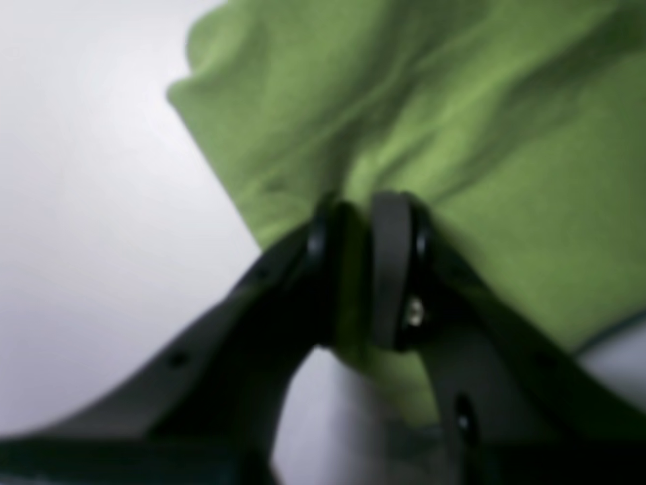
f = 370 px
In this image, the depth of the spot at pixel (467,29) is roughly 9.5 cm.
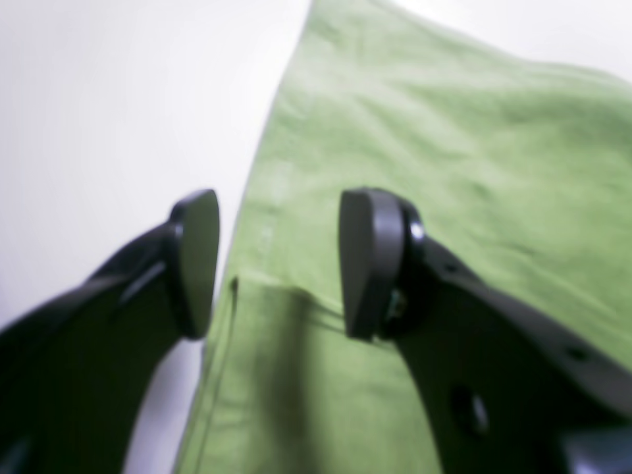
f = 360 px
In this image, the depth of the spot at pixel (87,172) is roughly 16.8 cm.
